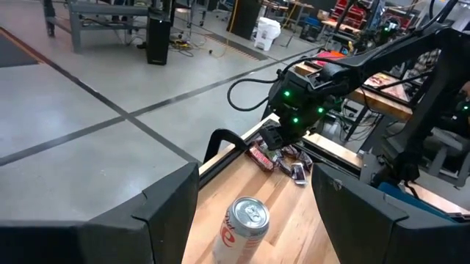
(1) Could you estimate how far the can is from the fingertips of the gripper? Measure in millimeters.
Solution: 237 millimetres
